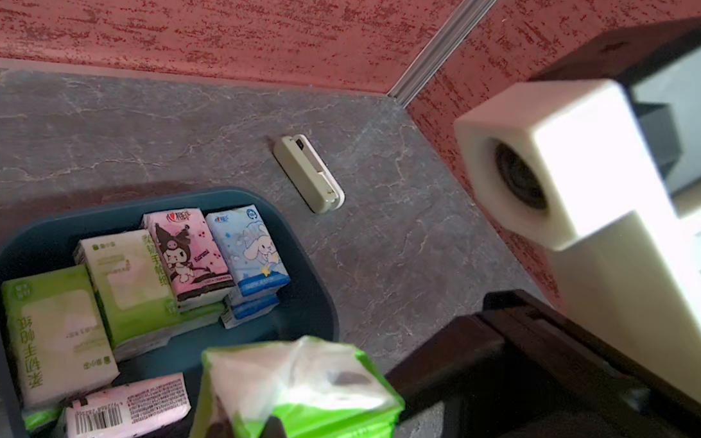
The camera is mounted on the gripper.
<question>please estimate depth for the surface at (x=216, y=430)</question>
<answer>About 85mm.</answer>
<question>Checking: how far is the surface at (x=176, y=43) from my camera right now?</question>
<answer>About 518mm.</answer>
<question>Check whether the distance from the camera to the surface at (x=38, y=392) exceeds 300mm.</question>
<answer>No.</answer>
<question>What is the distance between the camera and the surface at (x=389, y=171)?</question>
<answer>About 698mm.</answer>
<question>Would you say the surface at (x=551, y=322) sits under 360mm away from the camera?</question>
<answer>Yes.</answer>
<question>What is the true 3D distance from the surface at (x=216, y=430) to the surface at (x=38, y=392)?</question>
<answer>About 193mm.</answer>
